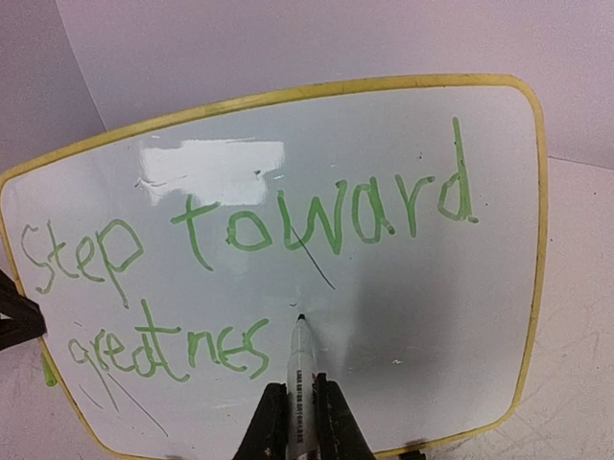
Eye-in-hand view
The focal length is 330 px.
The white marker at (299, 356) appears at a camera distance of 11.2 cm.
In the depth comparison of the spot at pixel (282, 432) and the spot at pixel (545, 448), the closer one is the spot at pixel (282, 432).
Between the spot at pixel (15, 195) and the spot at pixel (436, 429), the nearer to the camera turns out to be the spot at pixel (15, 195).
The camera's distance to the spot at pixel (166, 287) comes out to 14.6 cm.
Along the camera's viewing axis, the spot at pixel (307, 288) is 14.3 cm out.
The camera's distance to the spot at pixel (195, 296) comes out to 14.6 cm.
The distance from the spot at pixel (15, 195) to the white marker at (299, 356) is 17.1 cm.
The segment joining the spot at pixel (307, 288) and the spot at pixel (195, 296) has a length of 5.2 cm.
